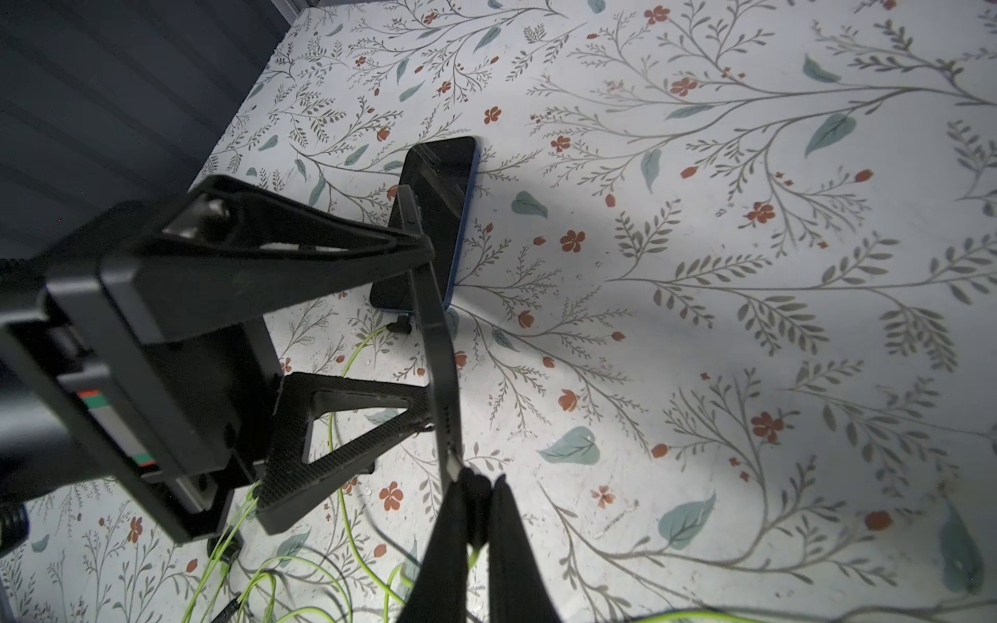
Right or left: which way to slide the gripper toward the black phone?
left
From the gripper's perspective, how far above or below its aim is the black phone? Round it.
up by 0.06 m
